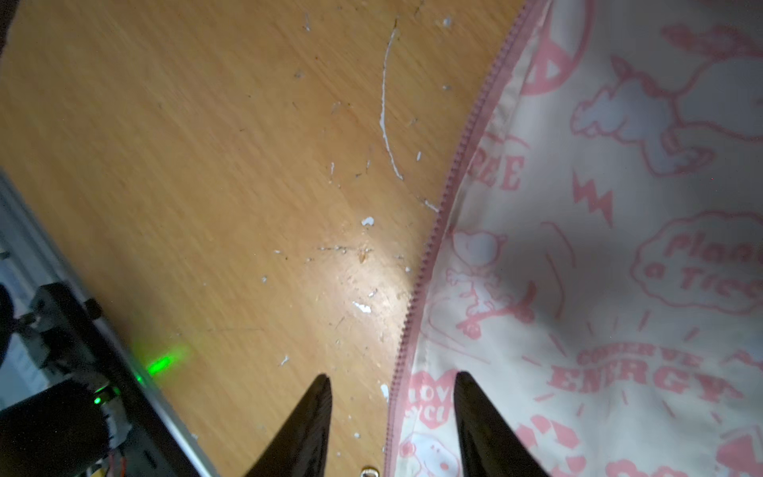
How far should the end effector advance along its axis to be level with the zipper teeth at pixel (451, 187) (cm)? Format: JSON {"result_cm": 6.0}
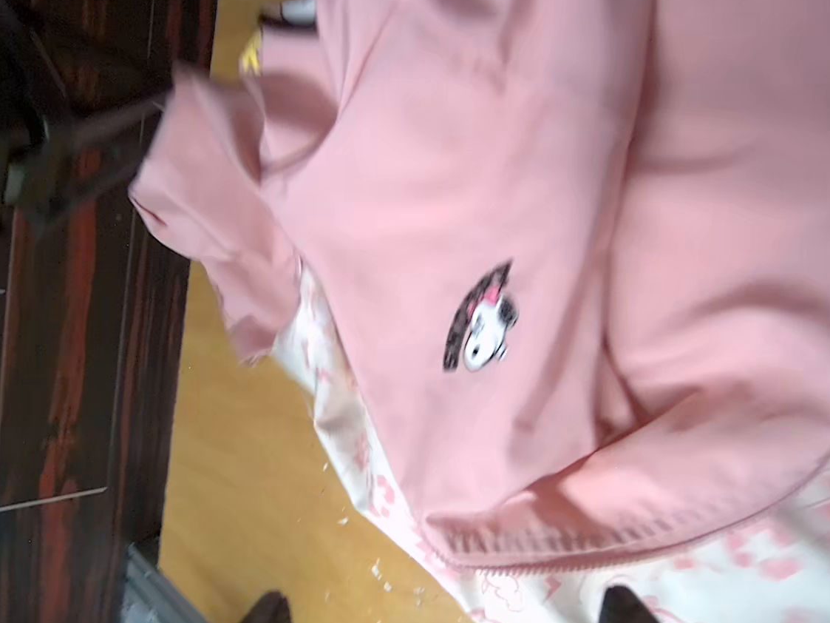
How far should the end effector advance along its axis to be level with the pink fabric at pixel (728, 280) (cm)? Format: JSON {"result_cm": 13.1}
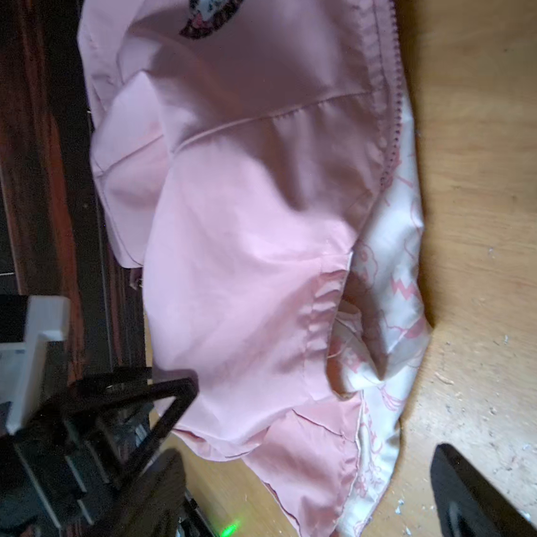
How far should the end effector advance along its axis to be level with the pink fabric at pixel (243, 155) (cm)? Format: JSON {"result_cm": 10.2}
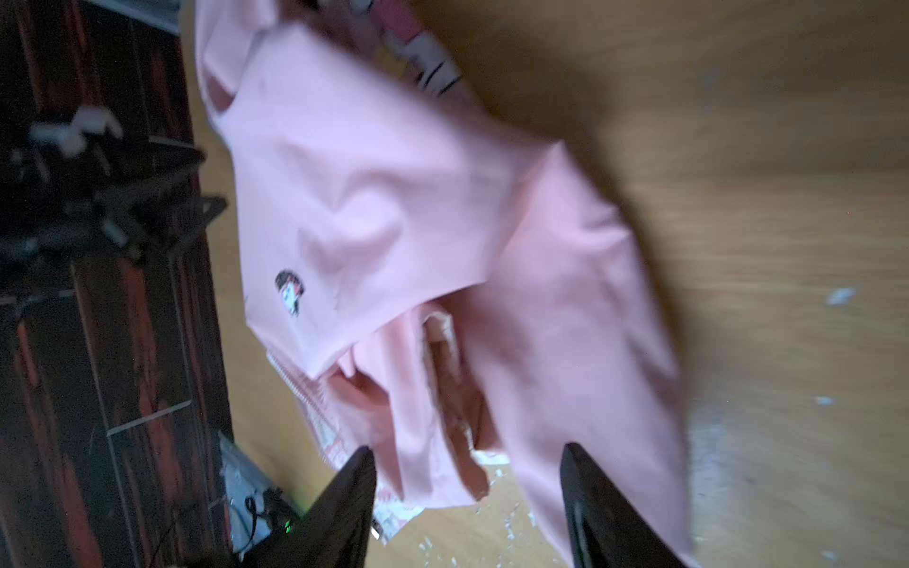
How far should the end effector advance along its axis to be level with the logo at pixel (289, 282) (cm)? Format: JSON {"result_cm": 17.7}
